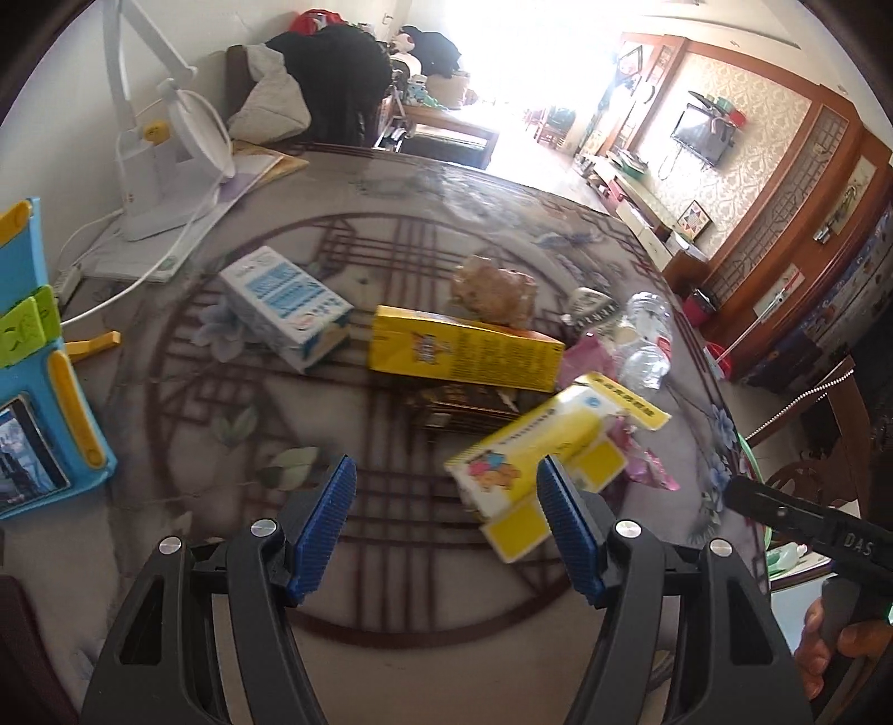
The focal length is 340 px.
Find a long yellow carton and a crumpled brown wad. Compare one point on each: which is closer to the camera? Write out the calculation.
Long yellow carton: pixel (466, 357), depth ≈ 22.2 cm
Crumpled brown wad: pixel (494, 288), depth ≈ 26.4 cm
Comparison: 22.2 < 26.4
Closer to the camera: long yellow carton
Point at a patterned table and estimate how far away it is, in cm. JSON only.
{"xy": [391, 658], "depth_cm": 14.7}
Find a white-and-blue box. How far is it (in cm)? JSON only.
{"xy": [288, 307], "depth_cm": 22.0}
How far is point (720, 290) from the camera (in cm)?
187.5
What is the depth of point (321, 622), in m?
0.149
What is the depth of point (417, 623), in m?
0.164
